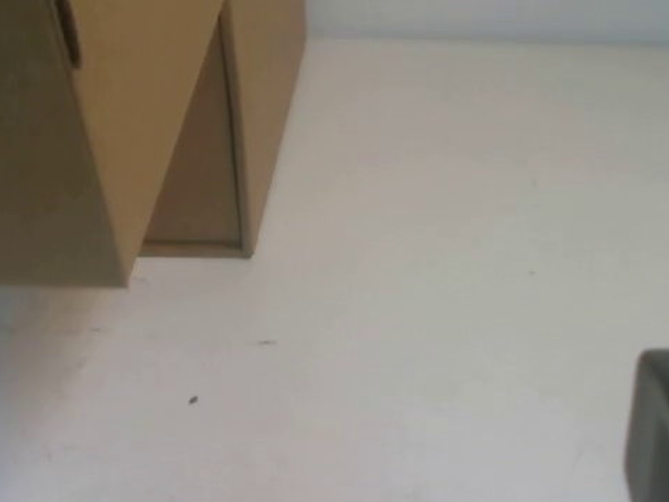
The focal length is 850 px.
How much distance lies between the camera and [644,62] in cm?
67.8

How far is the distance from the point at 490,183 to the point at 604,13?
0.30 meters

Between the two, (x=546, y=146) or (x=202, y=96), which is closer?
(x=202, y=96)

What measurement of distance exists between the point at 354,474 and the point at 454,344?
0.290 feet

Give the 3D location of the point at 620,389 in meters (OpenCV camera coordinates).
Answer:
(0.119, 0.058, 0.352)

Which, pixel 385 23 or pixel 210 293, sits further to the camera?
pixel 385 23

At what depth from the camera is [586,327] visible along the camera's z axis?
0.39 m

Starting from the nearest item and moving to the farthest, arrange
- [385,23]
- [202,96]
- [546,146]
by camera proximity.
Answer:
[202,96] < [546,146] < [385,23]

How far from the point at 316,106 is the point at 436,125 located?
0.295ft

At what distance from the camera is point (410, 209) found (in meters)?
0.48

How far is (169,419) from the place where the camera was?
0.35 metres

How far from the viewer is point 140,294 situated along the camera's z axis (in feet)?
1.38

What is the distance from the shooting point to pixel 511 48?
712 millimetres

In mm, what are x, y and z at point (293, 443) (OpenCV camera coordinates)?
(-16, 75, 332)

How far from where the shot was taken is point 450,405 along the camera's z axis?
1.138ft

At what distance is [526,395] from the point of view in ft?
1.15

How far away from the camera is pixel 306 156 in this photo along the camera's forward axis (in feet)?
1.79

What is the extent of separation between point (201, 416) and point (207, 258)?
0.391ft

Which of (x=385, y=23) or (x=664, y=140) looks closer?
(x=664, y=140)

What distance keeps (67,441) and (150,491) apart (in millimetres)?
45

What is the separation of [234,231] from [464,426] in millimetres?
171

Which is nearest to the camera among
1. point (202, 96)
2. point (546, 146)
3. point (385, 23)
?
point (202, 96)

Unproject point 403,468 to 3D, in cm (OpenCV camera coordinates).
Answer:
(2.6, 8.1, 31.8)
